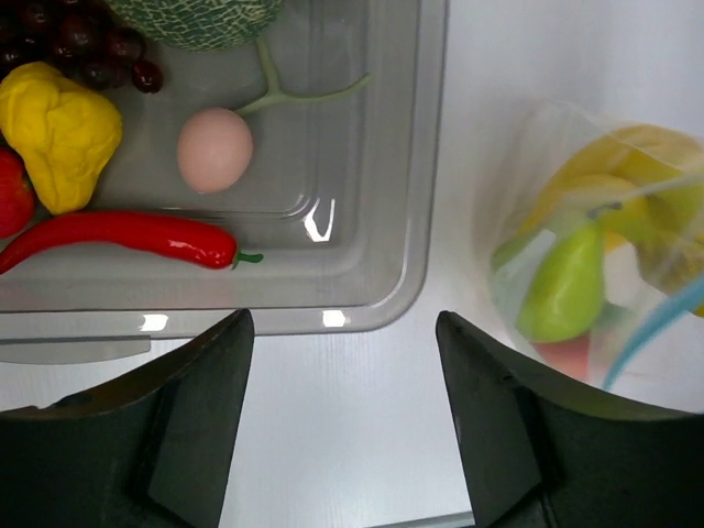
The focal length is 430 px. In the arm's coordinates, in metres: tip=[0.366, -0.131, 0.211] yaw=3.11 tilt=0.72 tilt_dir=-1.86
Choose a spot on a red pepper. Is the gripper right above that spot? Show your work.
Red pepper: pixel (172, 237)
Going straight down, the gripper lands at: (295, 250)
Error right in the picture ≈ -0.085 m
Error up in the picture ≈ 0.014 m
Picture right, in the arm's axes = (cos(yaw), sin(yaw)) = (cos(3.11), sin(3.11)) = (-1.000, 0.032)
Picture up, in the arm's axes = (-sin(yaw), cos(yaw)) = (-0.032, -1.000)
Move = error right × picture right + error up × picture up = -0.085 × (-1.000, 0.032) + 0.014 × (-0.032, -1.000) = (0.085, -0.017) m
Target = tip + move = (0.366, -0.131) + (0.085, -0.017) = (0.451, -0.148) m
Length of the move = √(0.085² + (-0.017)²) = 0.087 m
Lined up (within 0.02 m)? 0.087 ≥ 0.02, so no
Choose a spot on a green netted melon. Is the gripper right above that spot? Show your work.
Green netted melon: pixel (187, 24)
Going straight down, the gripper lands at: (295, 250)
Error right in the picture ≈ -0.062 m
Error up in the picture ≈ 0.130 m
Picture right, in the arm's axes = (cos(yaw), sin(yaw)) = (cos(3.11), sin(3.11)) = (-1.000, 0.032)
Picture up, in the arm's axes = (-sin(yaw), cos(yaw)) = (-0.032, -1.000)
Move = error right × picture right + error up × picture up = -0.062 × (-1.000, 0.032) + 0.130 × (-0.032, -1.000) = (0.058, -0.132) m
Target = tip + move = (0.366, -0.131) + (0.058, -0.132) = (0.424, -0.263) m
Length of the move = √(0.058² + (-0.132)²) = 0.144 m
Lined up (within 0.02 m)? 0.144 ≥ 0.02, so no
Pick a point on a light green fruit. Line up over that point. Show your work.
Light green fruit: pixel (563, 303)
Going straight down, the gripper lands at: (295, 250)
Error right in the picture ≈ 0.150 m
Error up in the picture ≈ -0.018 m
Picture right, in the arm's axes = (cos(yaw), sin(yaw)) = (cos(3.11), sin(3.11)) = (-1.000, 0.032)
Picture up, in the arm's axes = (-sin(yaw), cos(yaw)) = (-0.032, -1.000)
Move = error right × picture right + error up × picture up = 0.150 × (-1.000, 0.032) + (-0.018) × (-0.032, -1.000) = (-0.149, 0.023) m
Target = tip + move = (0.366, -0.131) + (-0.149, 0.023) = (0.217, -0.108) m
Length of the move = √((-0.149)² + 0.023²) = 0.151 m
Lined up already (within 0.02 m)? 0.151 ≥ 0.02, so no
